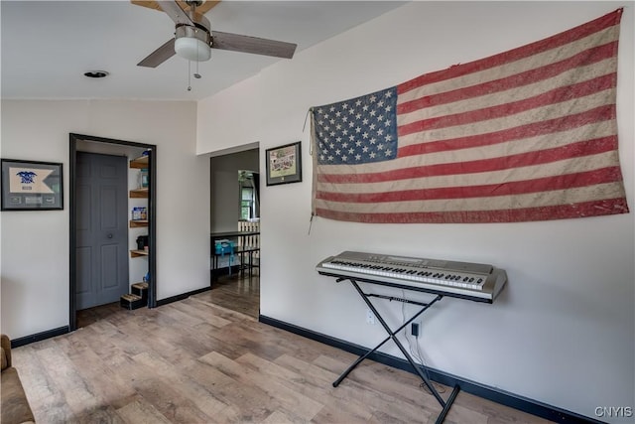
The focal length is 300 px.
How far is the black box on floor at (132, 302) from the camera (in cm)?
379.9
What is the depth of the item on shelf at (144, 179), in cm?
406.2
